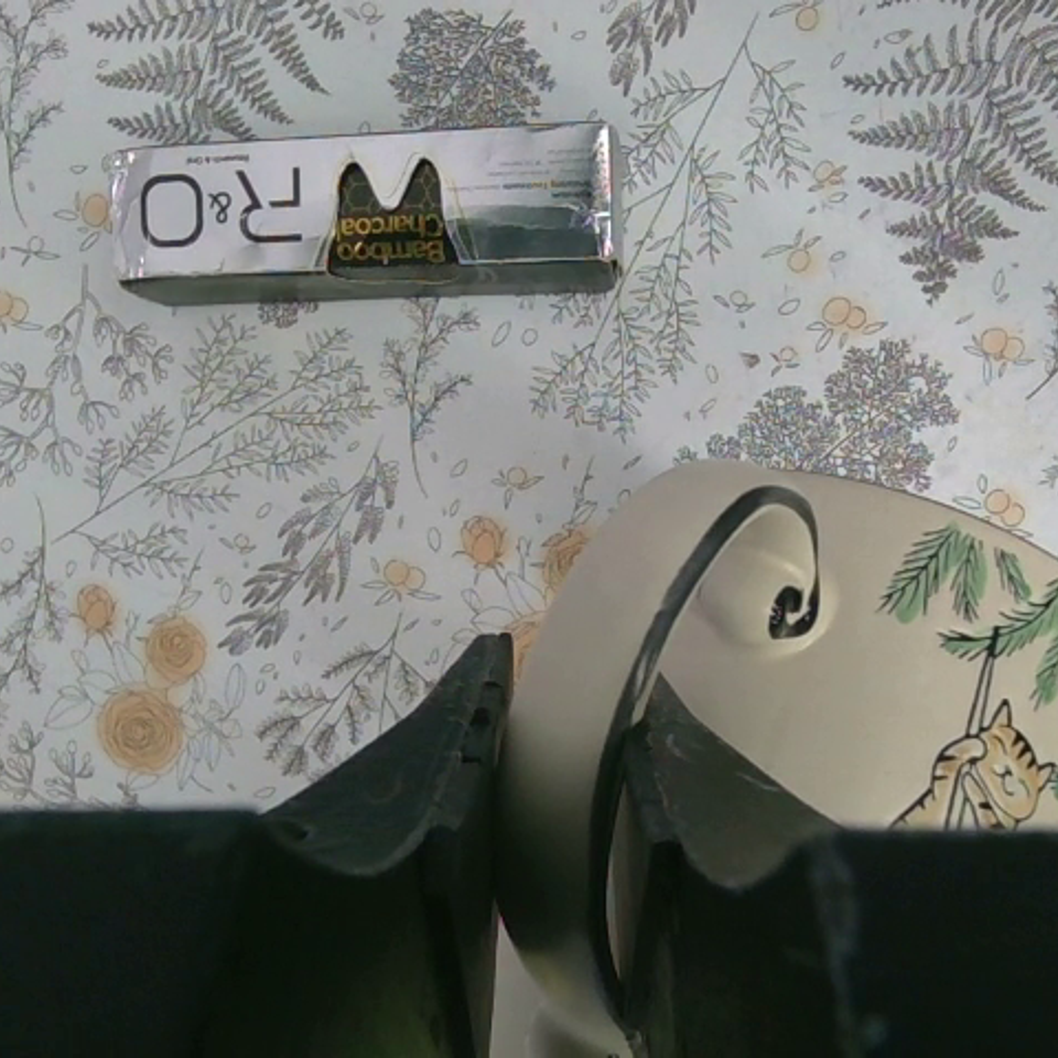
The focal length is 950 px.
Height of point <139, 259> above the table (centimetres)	4.3
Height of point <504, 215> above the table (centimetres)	4.3
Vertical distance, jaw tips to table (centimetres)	23.4
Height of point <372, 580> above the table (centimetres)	0.0
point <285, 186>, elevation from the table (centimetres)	4.3
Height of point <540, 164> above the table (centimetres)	4.2
